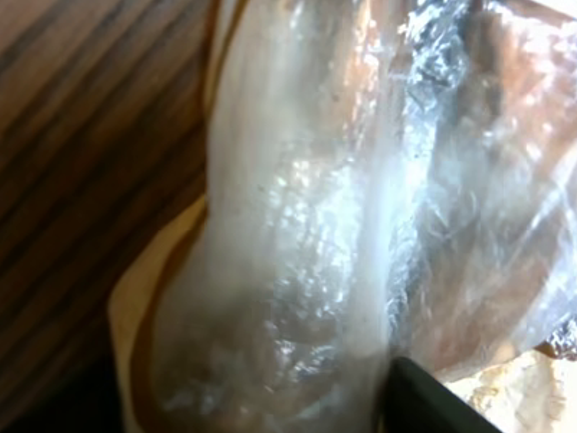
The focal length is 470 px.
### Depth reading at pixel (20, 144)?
Approximately 75 mm.

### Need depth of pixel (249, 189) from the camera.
I'd estimate 82 mm.

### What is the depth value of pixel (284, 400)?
It's roughly 79 mm from the lens.

